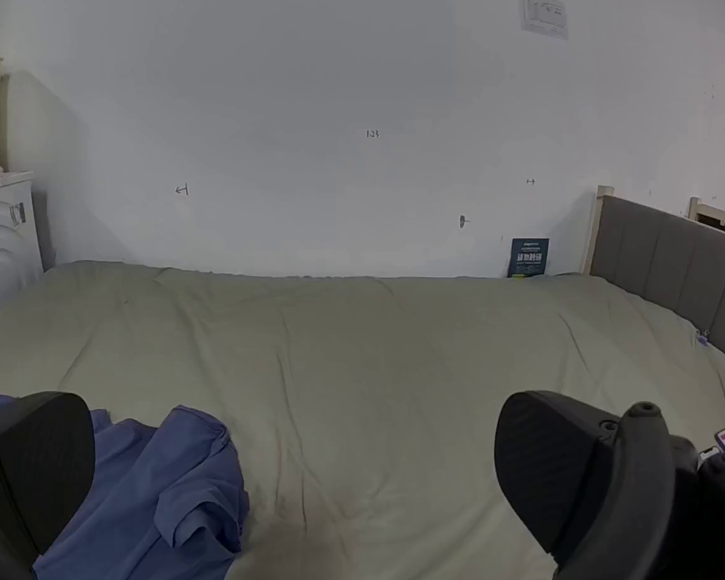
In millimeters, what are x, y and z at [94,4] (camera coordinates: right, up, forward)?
(-940, 1008, 730)

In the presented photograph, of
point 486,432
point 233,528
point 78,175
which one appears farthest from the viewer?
point 78,175

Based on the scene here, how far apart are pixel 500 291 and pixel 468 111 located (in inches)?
23.84

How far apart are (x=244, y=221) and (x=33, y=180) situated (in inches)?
37.21

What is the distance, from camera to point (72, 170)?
3.202 ft

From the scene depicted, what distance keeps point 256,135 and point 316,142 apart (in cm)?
20.0

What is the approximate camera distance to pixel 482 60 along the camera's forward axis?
1025 mm

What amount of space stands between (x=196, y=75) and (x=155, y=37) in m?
0.223

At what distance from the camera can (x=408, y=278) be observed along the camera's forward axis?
48.97 inches

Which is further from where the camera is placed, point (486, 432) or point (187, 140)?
point (187, 140)

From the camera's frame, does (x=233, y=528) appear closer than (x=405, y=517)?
Yes

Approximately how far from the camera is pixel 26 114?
0.842 m

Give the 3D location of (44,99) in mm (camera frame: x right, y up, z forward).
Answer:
(-1200, 685, 838)

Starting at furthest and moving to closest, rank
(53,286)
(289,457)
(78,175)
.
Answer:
(78,175), (53,286), (289,457)

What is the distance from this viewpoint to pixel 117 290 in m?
0.877

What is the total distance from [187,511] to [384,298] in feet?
2.608

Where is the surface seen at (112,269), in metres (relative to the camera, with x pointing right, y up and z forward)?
(-0.822, 0.037, 0.992)

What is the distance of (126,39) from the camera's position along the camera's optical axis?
32.34 inches

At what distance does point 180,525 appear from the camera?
299 millimetres

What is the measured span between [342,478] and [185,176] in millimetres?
1040

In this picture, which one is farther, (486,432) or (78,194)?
(78,194)

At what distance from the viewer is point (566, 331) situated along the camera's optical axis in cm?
87.0

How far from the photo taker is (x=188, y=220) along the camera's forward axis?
3.655 feet
